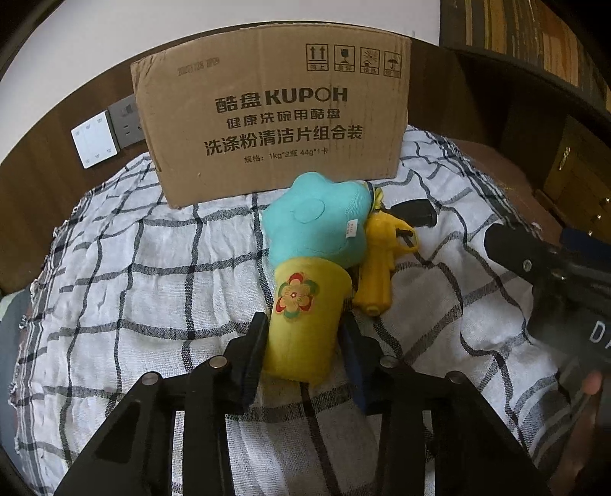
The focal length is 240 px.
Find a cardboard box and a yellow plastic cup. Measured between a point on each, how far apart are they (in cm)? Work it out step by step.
Cardboard box: at (243, 111), depth ~ 15.0 cm
Yellow plastic cup: at (312, 286), depth ~ 10.5 cm
Gap in the image plane ~ 13.5 cm
Depth gap = 15.0 - 10.5 = 4.5 cm
Total distance = sqrt(gap in the image plane**2 + depth gap**2) = sqrt(13.5**2 + 4.5**2) = 14.2 cm
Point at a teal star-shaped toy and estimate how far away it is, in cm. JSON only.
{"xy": [306, 223], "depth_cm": 13.6}
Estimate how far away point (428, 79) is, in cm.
30.3
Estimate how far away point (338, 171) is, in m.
0.21
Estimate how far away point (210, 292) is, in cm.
14.2
